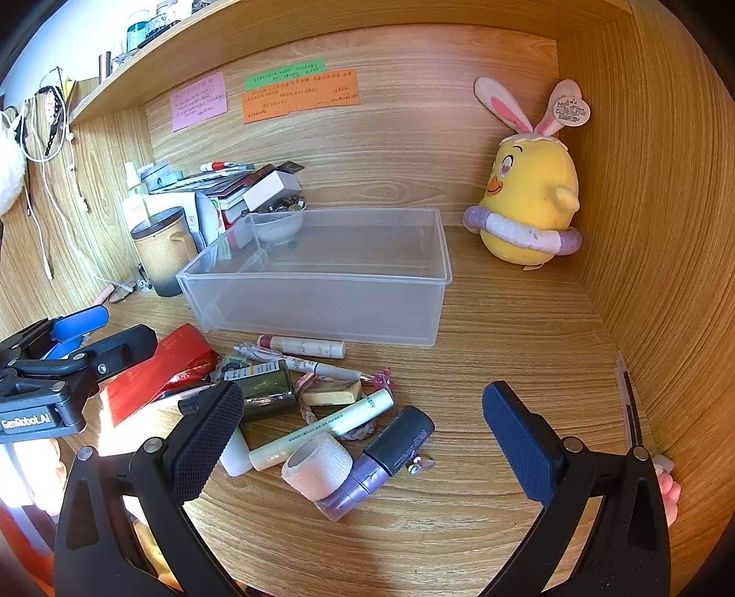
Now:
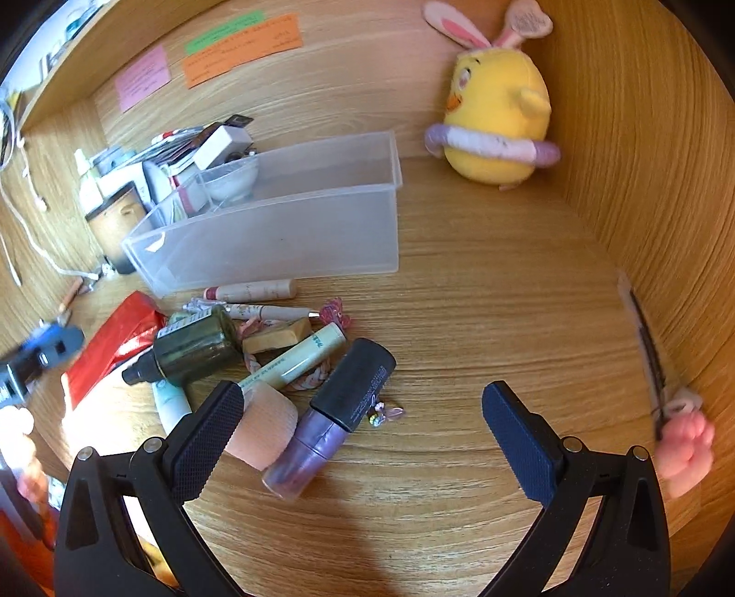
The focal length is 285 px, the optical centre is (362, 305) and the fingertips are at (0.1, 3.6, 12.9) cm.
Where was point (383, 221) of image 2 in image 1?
[430, 307]
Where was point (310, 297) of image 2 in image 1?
[358, 360]
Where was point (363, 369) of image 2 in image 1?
[409, 430]
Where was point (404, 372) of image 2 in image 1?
[435, 432]
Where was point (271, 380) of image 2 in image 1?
[329, 430]
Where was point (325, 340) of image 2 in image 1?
[379, 403]
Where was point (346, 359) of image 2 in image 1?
[397, 421]
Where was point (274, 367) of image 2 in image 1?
[333, 420]
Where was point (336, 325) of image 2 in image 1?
[387, 392]
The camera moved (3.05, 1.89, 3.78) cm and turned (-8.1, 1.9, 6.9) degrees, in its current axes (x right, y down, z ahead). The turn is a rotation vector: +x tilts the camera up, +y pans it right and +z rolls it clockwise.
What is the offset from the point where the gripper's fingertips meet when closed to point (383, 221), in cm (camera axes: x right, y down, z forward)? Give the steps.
Match in image 1: (430, 307)
Lens distortion: too large to triangulate
Depth by eye ≈ 17.8 cm
Right of the camera ≈ 1.4 cm
Down from the camera ≈ -5.5 cm
Offset = (right, down, depth) - fingertips = (1.4, -5.5, 17.8) - (0.1, 3.6, 12.9) = (1.3, -9.1, 4.9) cm
Between the fingers? no
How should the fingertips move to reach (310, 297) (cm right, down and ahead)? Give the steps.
Match in image 1: (358, 360)
Lens distortion: small
Without the rotation = (358, 360) rotated by (8.1, -1.9, -6.9) degrees = (353, 320)
Parallax in x = 353 - 310 = 43 px
Pixels from centre = 353 - 362 = -9 px
Depth = (focal length × move right - pixels from centre × move ahead) / parallax = (285 × 3.05 - (-9) × 3.78) / 43 = (869.25 - (-34.02)) / 43 = 903.27 / 43 = 21.0 cm
Right of the camera = (x - centre x) × depth / focal length = (310 - 362) × 21.0 / 285 = -3.8 cm
Down from the camera = (y - centre y) × depth / focal length = (297 - 305) × 21.0 / 285 = -0.6 cm
Offset = (right, down, depth) - fingertips = (-3.8, -0.6, 21.0) - (0.1, 3.6, 12.9) = (-3.9, -4.2, 8.1) cm
Between the fingers? no
